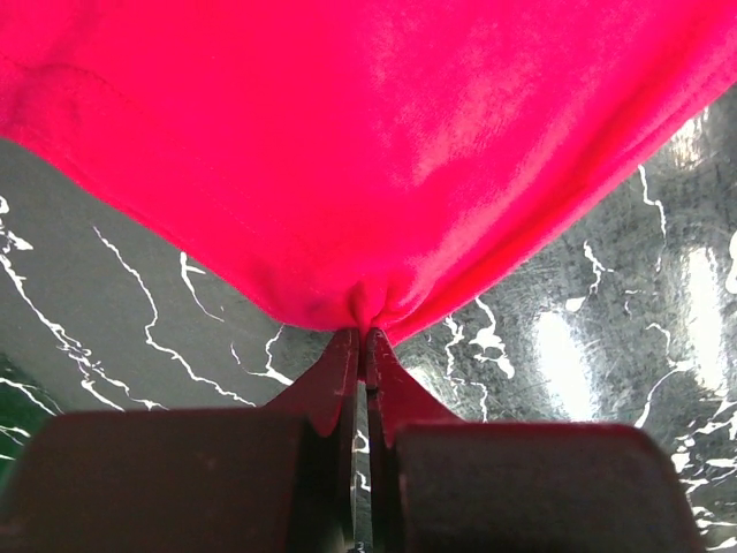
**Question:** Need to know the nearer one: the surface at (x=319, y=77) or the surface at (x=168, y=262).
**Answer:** The surface at (x=319, y=77).

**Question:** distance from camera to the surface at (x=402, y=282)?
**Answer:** 133 mm.

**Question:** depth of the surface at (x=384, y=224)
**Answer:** 125 mm.

